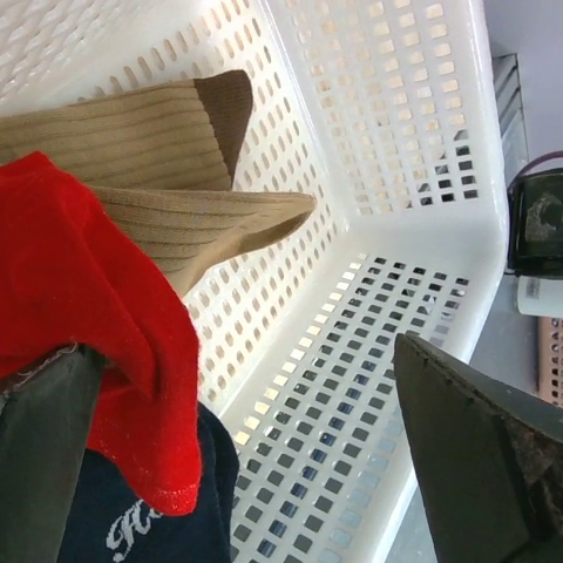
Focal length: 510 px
Operator: Suppose a straight sweep across the picture passes the red sock at pixel (24, 282) and then the tan sock at pixel (140, 153). Does it end on the right or left side?
1: left
2: right
Robot: 2
Operator: Scanning this photo from top to bottom, which of the tan sock at pixel (140, 153) or the red sock at pixel (24, 282) do you reach last?
1: the tan sock
2: the red sock
Robot: 2
Operator: Which would a vertical shutter slit moving right-to-left across the frame expose first, the red sock at pixel (24, 282) or the tan sock at pixel (140, 153)?
1: the red sock
2: the tan sock
Robot: 2
Operator: Suppose a person claims the tan sock at pixel (140, 153) is closer to the lens than the red sock at pixel (24, 282). Is that person right or wrong?
1: right
2: wrong
Robot: 2
